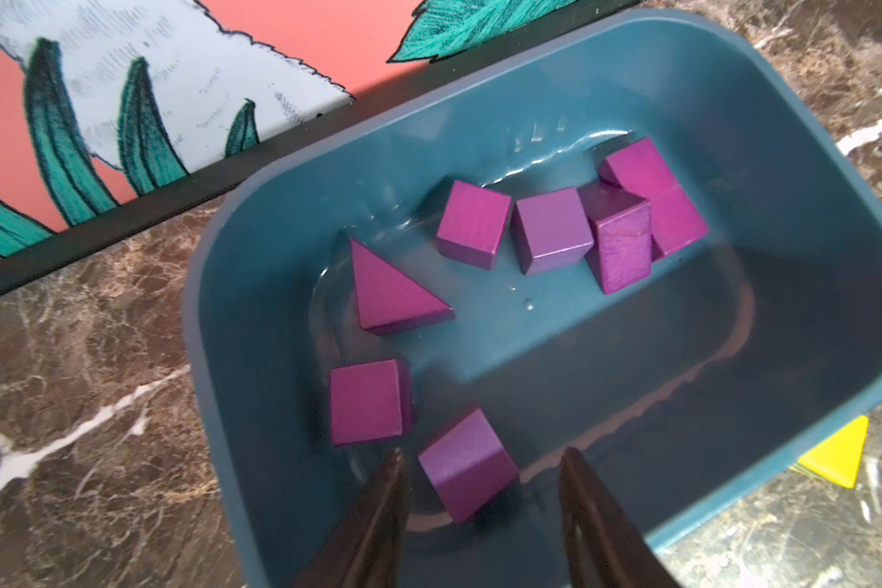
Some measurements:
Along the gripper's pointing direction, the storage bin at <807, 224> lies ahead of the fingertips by 3.0 inches.
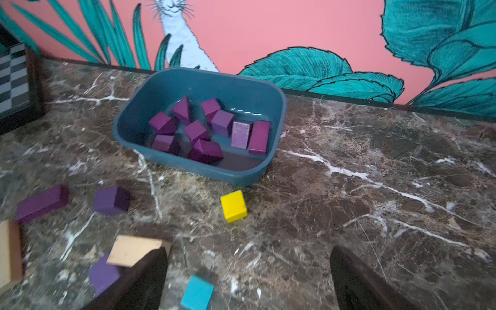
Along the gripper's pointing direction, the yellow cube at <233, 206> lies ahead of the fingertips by 4.6 inches.
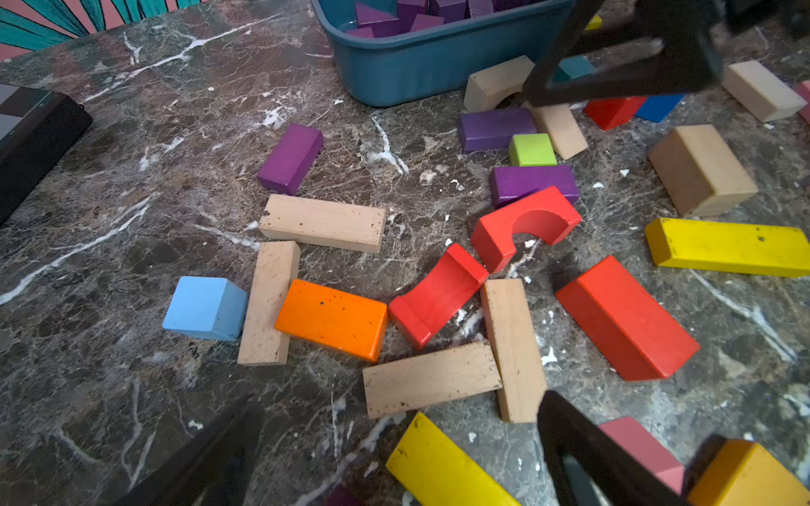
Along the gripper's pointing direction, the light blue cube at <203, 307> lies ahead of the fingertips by 2.7 inches.
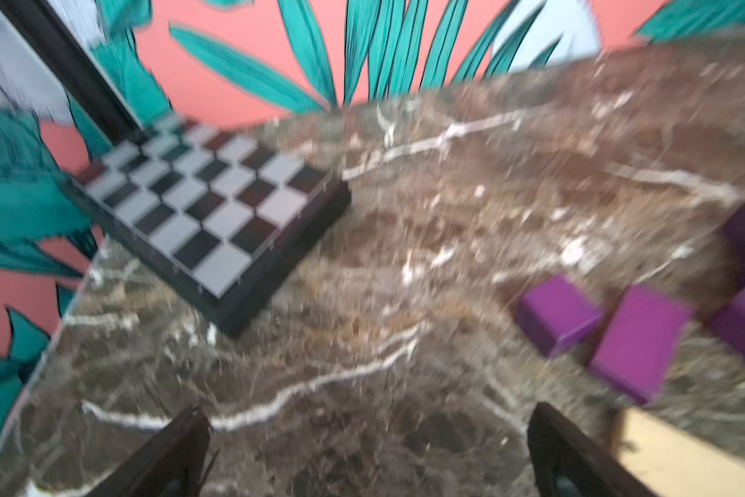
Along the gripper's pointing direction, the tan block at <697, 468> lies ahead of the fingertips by 0.8 inches.
